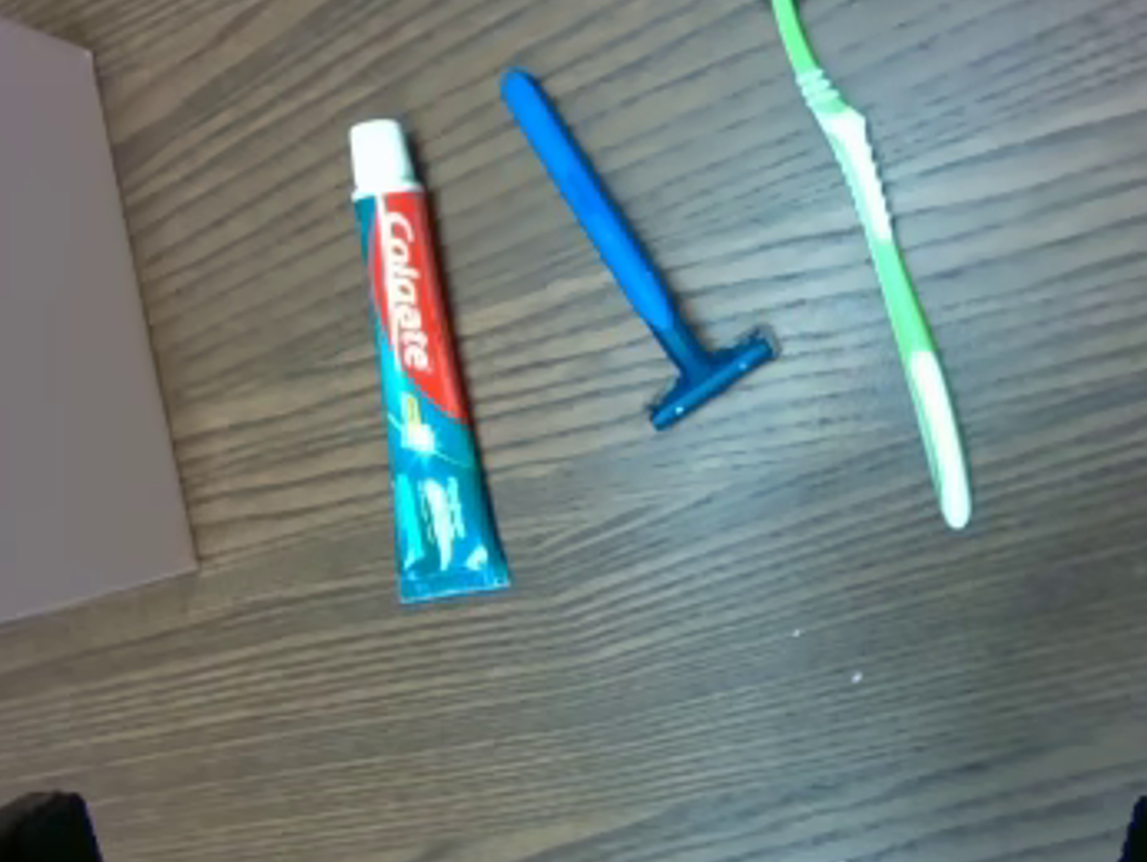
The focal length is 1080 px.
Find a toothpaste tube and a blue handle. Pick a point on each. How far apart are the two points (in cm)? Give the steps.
Toothpaste tube: pixel (455, 565), depth ≈ 33.2 cm
Blue handle: pixel (538, 121), depth ≈ 31.5 cm
Gap across the image ≈ 13.4 cm
Depth gap = 33.2 − 31.5 = 1.7 cm
Total distance = √(gap across the image² + depth gap²) = √(13.4² + 1.7²) = 13.5 cm
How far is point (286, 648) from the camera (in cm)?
36.8
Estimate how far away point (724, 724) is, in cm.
32.4
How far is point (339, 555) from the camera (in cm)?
36.0
